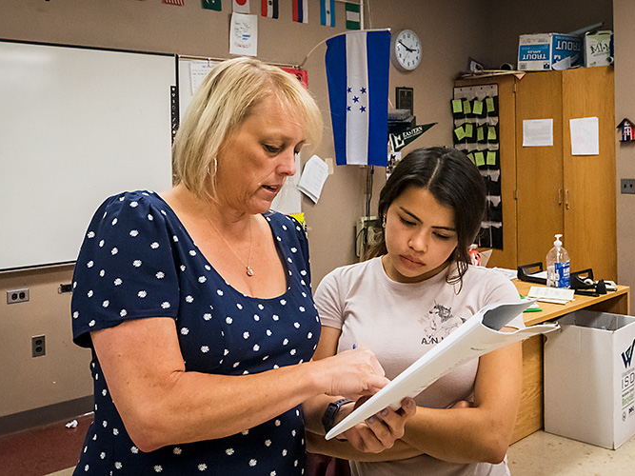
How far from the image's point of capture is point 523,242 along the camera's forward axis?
18.9ft

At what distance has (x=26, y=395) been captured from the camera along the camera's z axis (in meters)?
3.66

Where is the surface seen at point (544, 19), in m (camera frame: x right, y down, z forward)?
(2.08, -2.00, 5.87)

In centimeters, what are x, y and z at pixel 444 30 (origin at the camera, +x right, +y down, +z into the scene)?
(116, -189, 584)

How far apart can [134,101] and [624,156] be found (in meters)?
3.65

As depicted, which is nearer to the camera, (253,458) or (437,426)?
(253,458)

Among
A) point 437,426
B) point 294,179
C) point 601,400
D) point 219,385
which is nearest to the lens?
point 219,385

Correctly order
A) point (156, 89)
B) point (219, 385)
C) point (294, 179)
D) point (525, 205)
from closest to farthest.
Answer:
point (219, 385), point (156, 89), point (294, 179), point (525, 205)

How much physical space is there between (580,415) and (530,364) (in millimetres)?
356

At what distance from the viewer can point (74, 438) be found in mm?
3535

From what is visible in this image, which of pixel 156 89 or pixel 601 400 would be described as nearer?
pixel 601 400

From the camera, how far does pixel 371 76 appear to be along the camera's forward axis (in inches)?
177

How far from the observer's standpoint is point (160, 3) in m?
4.05

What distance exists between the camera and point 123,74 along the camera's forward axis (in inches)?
152

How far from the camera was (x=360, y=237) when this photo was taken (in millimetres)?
5243

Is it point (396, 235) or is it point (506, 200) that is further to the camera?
point (506, 200)

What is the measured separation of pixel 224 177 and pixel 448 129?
5214mm

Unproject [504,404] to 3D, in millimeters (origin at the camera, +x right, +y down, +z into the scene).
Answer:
(405, 361, 1390)

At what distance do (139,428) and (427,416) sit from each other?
645 mm

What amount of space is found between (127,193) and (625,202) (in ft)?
15.7

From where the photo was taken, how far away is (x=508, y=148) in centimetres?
576

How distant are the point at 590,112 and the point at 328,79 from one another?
2203mm

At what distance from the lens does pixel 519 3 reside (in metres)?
6.06
